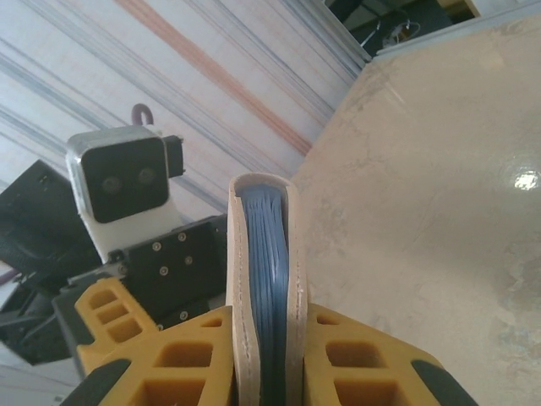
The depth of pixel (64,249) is 9 in.
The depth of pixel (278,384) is 3 in.
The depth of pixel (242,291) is 3 in.
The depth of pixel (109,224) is 7 in.
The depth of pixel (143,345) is 3 in.
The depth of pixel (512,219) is 12 in.
